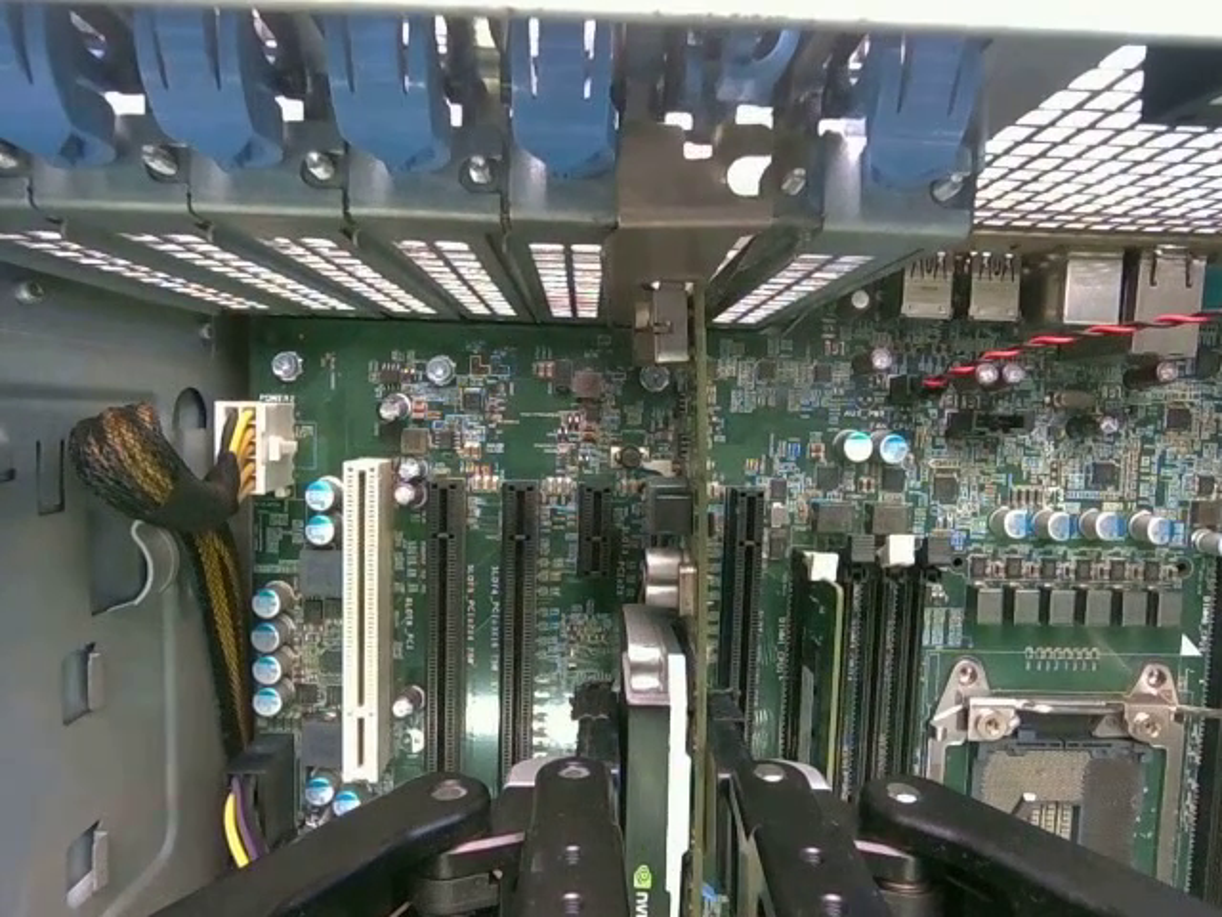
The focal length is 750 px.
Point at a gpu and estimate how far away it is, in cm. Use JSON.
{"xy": [661, 709], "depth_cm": 12.6}
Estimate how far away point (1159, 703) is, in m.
0.216
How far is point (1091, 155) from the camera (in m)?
0.126
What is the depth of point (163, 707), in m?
0.180
